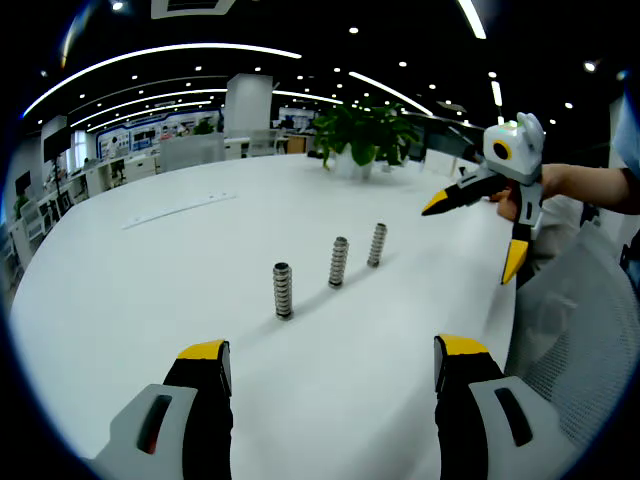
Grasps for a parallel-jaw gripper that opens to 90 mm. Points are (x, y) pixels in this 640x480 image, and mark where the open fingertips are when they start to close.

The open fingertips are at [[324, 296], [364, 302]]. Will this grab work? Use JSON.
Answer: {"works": false, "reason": "misses"}

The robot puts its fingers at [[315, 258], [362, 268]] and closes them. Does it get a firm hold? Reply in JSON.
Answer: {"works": true}

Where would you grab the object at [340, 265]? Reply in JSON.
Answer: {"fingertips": [[321, 261], [355, 266]]}

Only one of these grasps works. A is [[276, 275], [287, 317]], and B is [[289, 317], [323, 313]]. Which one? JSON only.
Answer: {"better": "A", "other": "misses"}

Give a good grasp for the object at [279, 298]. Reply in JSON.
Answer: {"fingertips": [[267, 296], [298, 291]]}

